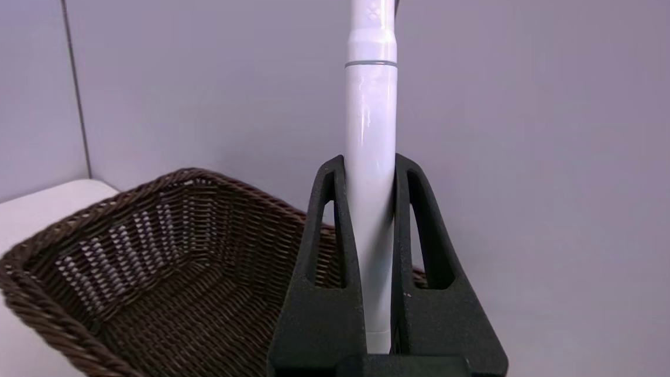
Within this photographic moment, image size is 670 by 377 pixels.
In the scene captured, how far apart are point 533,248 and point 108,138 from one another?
1.793 ft

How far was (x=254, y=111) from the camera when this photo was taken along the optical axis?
15.43 inches

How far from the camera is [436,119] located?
303 millimetres

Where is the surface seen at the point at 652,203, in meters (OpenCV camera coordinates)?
(0.204, 0.010, 0.244)

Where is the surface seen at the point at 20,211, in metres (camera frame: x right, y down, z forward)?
(-0.412, 0.030, 0.492)

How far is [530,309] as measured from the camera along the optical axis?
0.30 meters

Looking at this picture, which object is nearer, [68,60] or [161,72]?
[161,72]

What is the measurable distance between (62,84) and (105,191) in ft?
0.53

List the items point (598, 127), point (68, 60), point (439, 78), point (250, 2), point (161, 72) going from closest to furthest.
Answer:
point (598, 127), point (439, 78), point (250, 2), point (161, 72), point (68, 60)

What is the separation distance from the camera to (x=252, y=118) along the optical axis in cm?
39.6

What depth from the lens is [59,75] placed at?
503 millimetres

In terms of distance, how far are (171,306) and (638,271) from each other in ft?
1.31

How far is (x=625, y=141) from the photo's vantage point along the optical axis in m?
0.24

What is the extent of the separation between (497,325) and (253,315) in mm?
238

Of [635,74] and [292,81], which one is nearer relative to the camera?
[635,74]

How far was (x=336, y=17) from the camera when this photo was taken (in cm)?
32.1

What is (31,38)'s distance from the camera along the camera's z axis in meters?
0.46
